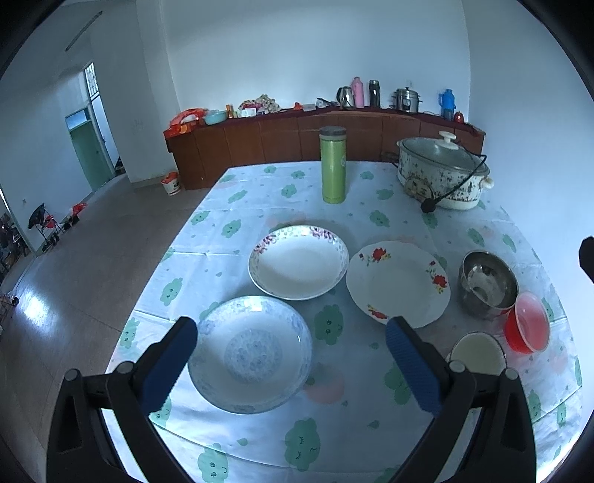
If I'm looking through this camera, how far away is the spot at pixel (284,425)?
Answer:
222 mm
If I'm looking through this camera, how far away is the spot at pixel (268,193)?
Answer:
623 mm
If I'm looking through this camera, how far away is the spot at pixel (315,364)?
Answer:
278 mm
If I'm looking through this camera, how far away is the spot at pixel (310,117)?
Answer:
1880 mm
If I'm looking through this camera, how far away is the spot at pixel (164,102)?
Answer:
2203 mm
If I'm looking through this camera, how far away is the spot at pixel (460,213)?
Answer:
474 mm
